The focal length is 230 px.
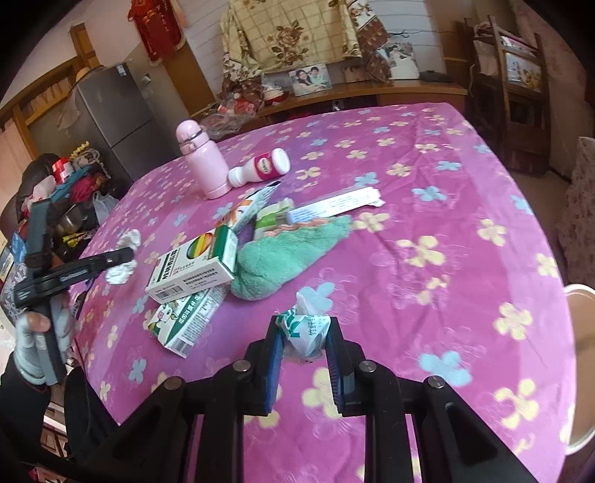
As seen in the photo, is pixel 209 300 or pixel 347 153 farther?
pixel 347 153

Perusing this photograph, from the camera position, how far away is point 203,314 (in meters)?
0.220

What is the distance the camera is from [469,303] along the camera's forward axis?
156 mm

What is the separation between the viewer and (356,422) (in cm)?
13.2

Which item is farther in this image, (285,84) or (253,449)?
(285,84)

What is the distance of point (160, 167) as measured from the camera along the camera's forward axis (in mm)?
884

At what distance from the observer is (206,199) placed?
442 mm

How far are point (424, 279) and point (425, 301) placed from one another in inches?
0.87

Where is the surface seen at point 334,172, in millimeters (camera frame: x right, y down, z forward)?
(53, -144, 347)

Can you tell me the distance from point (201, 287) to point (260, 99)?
1.521 m

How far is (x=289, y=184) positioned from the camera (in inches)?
14.27

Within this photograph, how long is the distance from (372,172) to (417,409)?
1.063 ft

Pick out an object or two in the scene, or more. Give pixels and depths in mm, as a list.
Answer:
- long white box [335, 204]: 230 mm
- green carton [186, 318]: 204 mm
- tissue [121, 273]: 218 mm
- crumpled white-and-green wrapper [307, 325]: 105 mm
- green towel [286, 256]: 206 mm
- white-and-green medicine box [193, 266]: 188 mm

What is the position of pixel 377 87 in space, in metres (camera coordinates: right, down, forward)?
(0.434, -0.999, 0.975)

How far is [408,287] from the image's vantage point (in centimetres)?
18.8

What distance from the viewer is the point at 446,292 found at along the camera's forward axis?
0.561 ft

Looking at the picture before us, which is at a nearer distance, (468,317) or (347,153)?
(468,317)

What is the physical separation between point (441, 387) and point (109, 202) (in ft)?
6.289
